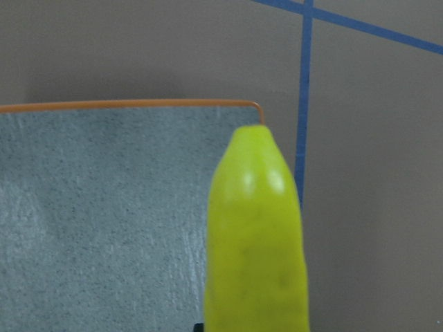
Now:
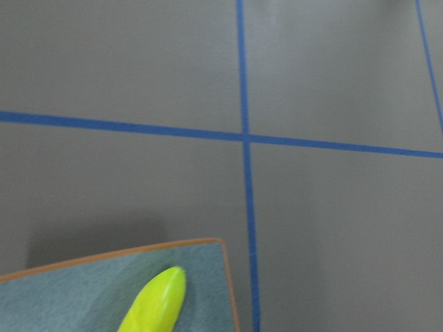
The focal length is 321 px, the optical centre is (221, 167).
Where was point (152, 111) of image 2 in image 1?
out of view
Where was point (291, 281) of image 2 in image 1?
[343, 195]
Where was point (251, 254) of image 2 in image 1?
[299, 154]
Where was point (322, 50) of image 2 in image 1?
out of view
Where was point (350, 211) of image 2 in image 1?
[426, 126]
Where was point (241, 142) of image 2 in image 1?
[302, 16]
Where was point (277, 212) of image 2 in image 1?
[337, 111]
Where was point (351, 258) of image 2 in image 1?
[418, 181]
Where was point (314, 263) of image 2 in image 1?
[373, 179]
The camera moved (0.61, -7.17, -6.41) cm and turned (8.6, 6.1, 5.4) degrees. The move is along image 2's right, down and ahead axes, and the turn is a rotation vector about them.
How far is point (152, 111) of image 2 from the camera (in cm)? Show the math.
In image 1: out of view, so can't triangulate
Depth by eye ≈ 35.5 cm
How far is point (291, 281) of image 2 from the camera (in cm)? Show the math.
In image 1: (343, 195)
Lens distortion: small
With the camera's turn undone = (343, 195) rotated by (-8.6, -6.1, -5.4) degrees = (312, 233)
Shift in y = 233 - 281 = -48 px
Pixels from centre = 233 - 167 = 66 px
Depth = (focal length × move down - pixels from centre × move ahead) / shift = (321 × (-7.17) - 66 × (-6.41)) / (-48) = (-2301.57 - (-423.06)) / (-48) = -1878.51 / (-48) = 39.1 cm
